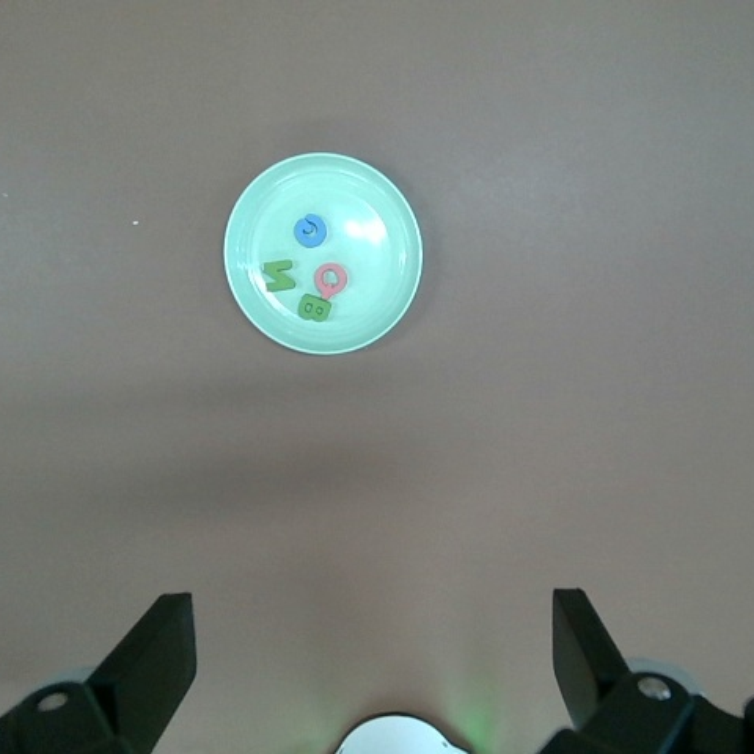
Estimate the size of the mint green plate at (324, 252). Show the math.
Physical size ≈ 19.9 cm
Opposite edges: (323, 154), (323, 354)
Size in the image = 354 - 154 = 200 px
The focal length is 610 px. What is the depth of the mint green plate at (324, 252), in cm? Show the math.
Depth = focal length * physical size / size in the image = 610 * 19.9 / 200 = 60.7 cm
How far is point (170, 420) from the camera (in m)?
0.66
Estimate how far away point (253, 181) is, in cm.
59.5
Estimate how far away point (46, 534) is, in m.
0.69
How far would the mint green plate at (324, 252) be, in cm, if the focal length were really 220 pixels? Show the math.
Depth = focal length * physical size / size in the image = 220 * 19.9 / 200 = 21.9 cm
